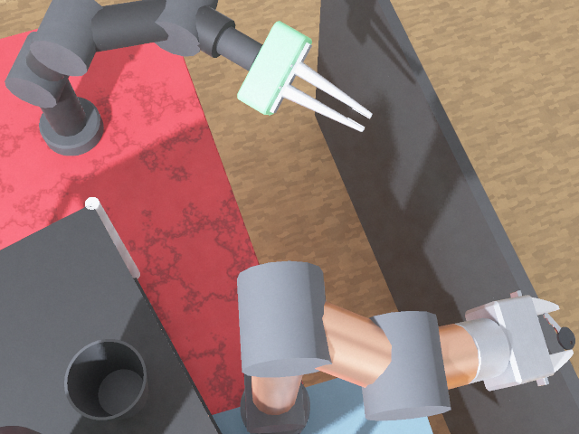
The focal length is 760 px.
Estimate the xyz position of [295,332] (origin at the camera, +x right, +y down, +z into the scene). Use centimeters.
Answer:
(0.5, 9.8, 65.3)

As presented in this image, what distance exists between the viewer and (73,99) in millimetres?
1254

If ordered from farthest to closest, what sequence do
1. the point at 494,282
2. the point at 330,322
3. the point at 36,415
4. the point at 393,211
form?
the point at 393,211, the point at 494,282, the point at 36,415, the point at 330,322

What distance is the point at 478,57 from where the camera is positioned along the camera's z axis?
87.07 inches

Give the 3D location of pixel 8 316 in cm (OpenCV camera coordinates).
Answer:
(-33.7, 12.0, 93.6)

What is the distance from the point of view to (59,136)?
1.320 meters

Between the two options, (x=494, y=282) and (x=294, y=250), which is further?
(x=294, y=250)

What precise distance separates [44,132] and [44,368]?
538 millimetres

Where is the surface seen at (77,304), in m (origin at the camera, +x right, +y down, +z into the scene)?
(-0.257, 0.106, 0.941)

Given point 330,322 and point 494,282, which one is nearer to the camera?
point 330,322

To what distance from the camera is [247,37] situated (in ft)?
3.566

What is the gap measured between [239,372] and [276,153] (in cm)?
98.6

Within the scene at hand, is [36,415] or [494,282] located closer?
[36,415]

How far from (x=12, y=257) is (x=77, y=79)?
1.751 ft

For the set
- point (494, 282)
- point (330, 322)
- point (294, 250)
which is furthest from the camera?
point (294, 250)

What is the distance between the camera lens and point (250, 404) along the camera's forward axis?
1.046m

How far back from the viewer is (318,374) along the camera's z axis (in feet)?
6.097

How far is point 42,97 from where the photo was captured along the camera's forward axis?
117.3 centimetres

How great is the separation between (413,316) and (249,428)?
1.396 ft

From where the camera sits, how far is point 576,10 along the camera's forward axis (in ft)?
7.470

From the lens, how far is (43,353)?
918 mm

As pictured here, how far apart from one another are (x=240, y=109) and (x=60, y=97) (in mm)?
960

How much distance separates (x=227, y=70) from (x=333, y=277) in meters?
0.686
